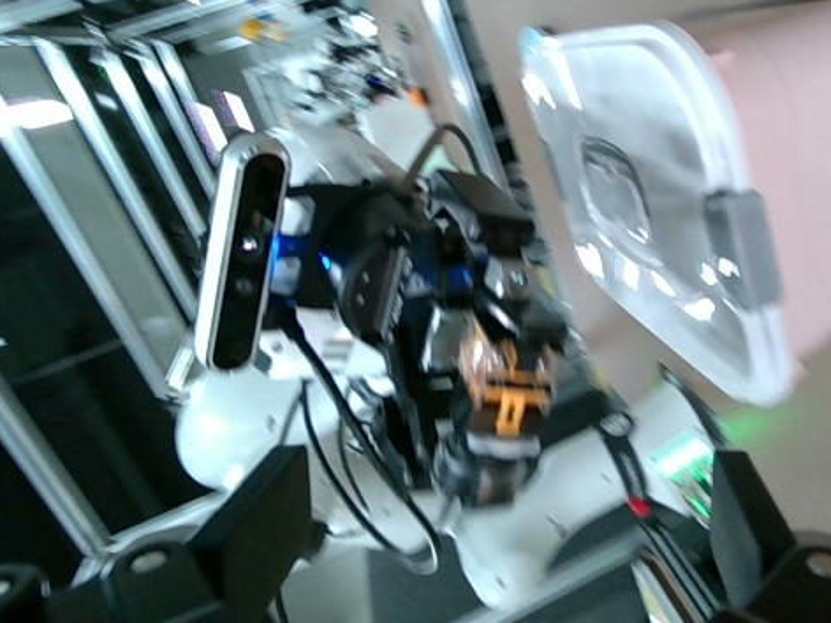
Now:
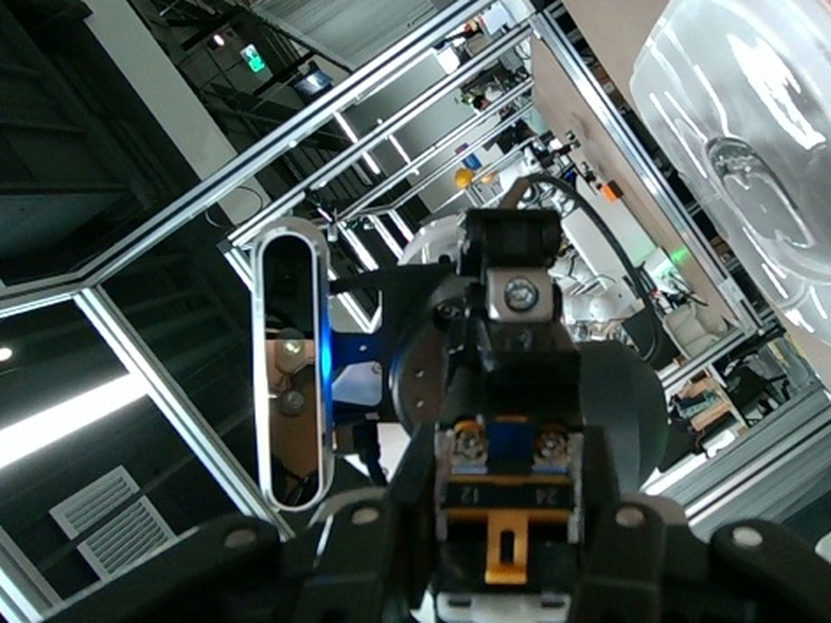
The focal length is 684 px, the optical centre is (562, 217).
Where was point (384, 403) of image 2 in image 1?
[301, 294]
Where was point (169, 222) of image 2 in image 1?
out of view
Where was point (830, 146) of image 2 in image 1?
[696, 193]
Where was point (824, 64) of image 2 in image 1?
[716, 142]
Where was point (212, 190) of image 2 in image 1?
out of view
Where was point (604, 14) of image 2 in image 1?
out of view
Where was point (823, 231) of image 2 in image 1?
[662, 237]
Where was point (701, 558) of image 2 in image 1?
on the gripper
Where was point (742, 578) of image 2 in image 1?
on the gripper
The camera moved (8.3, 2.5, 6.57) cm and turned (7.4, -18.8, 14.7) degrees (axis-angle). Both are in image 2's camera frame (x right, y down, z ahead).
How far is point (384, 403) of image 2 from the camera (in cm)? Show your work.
Match in image 1: (301, 294)
Lens distortion: small
With the camera's turn undone = (301, 294) rotated by (-7.4, 18.8, -14.7) degrees = (569, 412)
Disparity in x = 569 - 384 = 185 px
Pixels from centre = 569 - 562 = 7 px
Depth = (focal length · move right - pixels from centre · move ahead) / disparity = (684 · 8.3 - 7 · 6.57) / 185 = (5677.2 - 45.99) / 185 = 5631.21 / 185 = 30.4 cm
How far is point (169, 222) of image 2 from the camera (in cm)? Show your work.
Match in image 1: out of view, so can't triangulate
Depth by eye ≈ 137.5 cm
